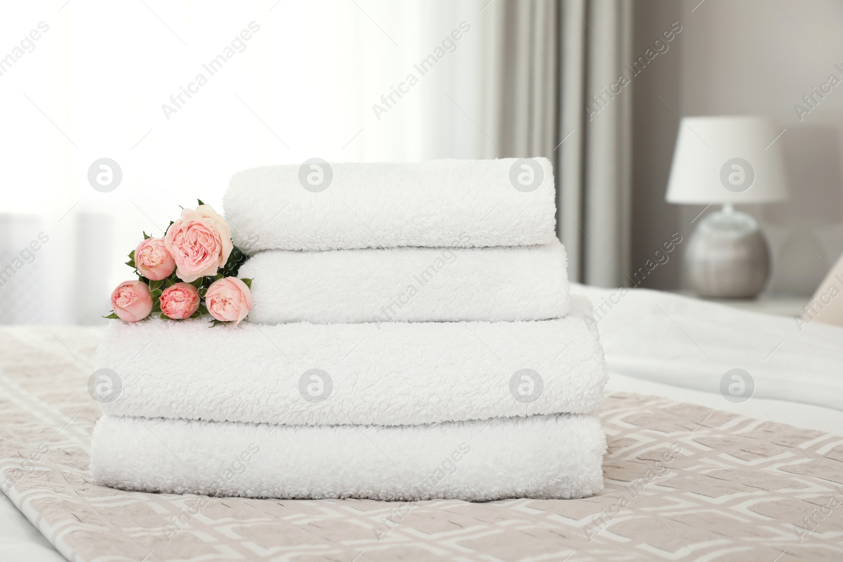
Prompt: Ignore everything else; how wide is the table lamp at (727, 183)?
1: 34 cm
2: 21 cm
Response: 2

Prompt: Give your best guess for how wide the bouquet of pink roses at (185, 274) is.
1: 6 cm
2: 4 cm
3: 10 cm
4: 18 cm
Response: 3

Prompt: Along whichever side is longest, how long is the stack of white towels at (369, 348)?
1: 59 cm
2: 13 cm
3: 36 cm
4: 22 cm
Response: 3

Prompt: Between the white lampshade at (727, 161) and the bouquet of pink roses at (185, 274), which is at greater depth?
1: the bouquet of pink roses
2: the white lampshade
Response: 2

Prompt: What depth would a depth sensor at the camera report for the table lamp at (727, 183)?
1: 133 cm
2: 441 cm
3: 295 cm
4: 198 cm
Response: 4

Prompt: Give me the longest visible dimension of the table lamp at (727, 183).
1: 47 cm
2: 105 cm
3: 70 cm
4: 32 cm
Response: 4

